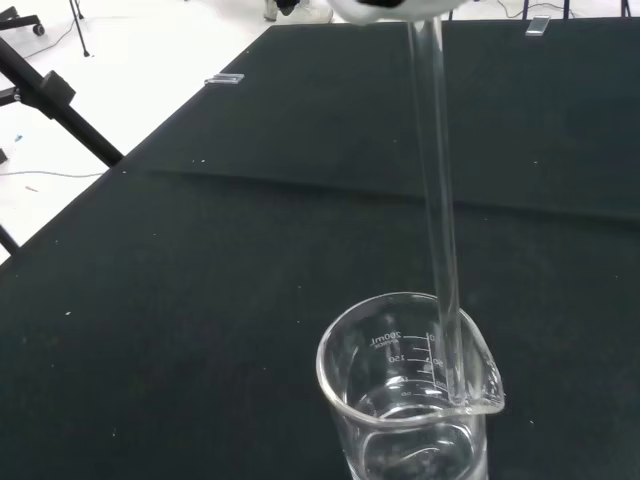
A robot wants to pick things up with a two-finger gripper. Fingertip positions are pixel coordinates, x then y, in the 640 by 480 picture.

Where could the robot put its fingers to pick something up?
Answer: [[305, 412], [516, 380]]

